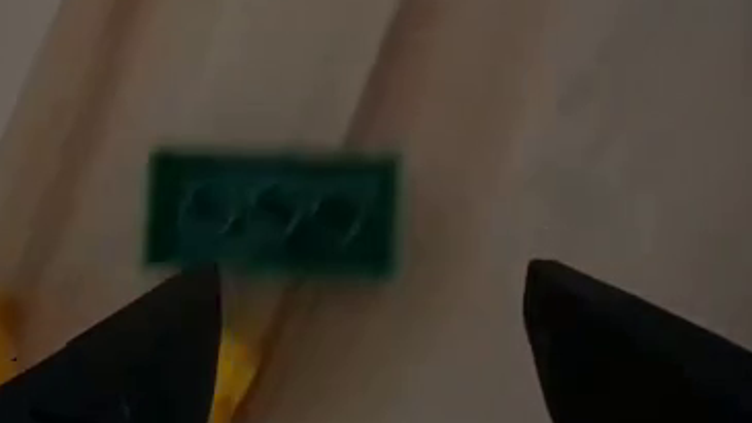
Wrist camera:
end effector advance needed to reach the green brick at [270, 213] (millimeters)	59
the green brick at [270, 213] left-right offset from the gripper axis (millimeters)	left: 22
